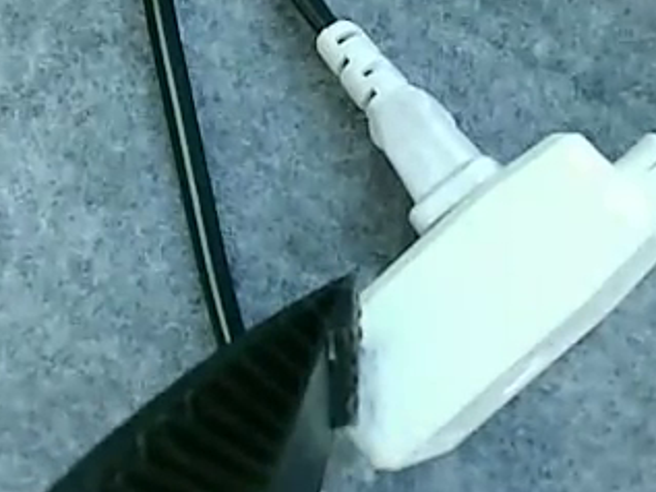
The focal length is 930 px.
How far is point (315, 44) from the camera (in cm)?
17.8
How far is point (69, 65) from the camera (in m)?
0.188
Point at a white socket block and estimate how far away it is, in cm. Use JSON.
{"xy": [508, 282], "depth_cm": 13.2}
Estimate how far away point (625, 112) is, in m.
0.163
